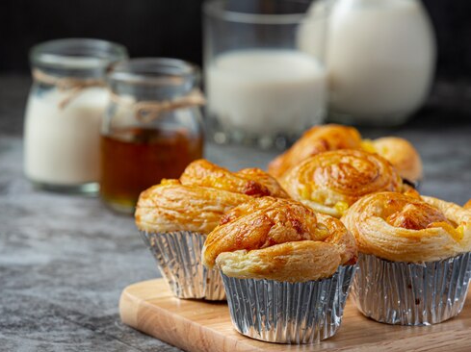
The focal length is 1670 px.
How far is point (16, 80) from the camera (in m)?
1.35
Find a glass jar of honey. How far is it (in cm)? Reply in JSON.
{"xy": [148, 126], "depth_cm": 101.4}
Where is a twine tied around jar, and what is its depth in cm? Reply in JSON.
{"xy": [160, 106], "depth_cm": 100.6}
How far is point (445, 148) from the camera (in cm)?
116.4
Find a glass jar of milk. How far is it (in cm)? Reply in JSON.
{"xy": [66, 113], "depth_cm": 103.5}
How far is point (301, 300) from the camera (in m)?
0.79
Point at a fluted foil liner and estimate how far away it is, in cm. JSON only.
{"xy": [288, 307], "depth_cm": 78.9}
